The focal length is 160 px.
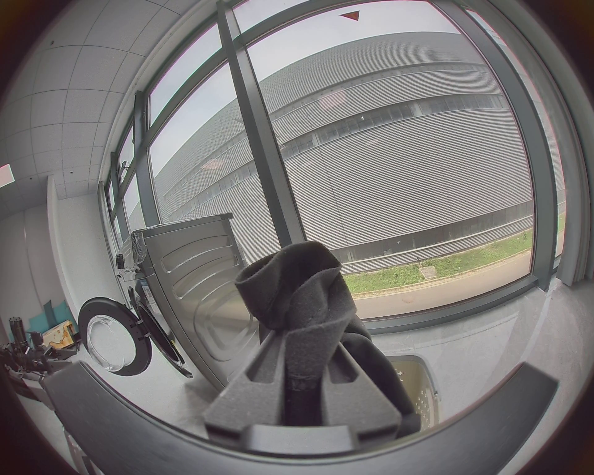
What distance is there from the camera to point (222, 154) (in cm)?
90.0

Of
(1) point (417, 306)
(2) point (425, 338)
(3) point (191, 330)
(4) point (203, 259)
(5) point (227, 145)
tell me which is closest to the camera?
(3) point (191, 330)

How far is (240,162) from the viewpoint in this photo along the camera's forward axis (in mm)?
866

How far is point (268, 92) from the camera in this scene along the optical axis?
70.4 cm

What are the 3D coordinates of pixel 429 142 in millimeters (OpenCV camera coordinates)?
(591, -426, 525)

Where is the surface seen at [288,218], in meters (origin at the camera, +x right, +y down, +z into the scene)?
(-0.041, -0.085, 0.723)

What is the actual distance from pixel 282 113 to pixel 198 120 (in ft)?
2.40

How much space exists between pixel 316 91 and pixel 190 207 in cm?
117.8

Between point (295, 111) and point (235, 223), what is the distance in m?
0.73

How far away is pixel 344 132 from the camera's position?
64.4cm

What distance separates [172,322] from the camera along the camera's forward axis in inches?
13.36

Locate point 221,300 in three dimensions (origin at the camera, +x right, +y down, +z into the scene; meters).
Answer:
(-0.267, 0.221, 0.510)

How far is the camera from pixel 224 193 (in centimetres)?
95.9

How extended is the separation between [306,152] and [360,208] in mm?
377

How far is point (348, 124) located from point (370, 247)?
59.3 centimetres

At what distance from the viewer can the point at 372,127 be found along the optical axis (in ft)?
1.95

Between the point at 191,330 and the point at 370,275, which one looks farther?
the point at 370,275

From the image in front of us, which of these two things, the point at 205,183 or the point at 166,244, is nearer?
the point at 166,244

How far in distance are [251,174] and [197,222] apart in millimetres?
477

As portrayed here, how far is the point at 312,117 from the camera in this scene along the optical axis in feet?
2.20

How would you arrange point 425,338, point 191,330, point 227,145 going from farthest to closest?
point 227,145
point 425,338
point 191,330

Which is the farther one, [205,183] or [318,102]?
[205,183]

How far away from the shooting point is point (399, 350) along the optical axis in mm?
593
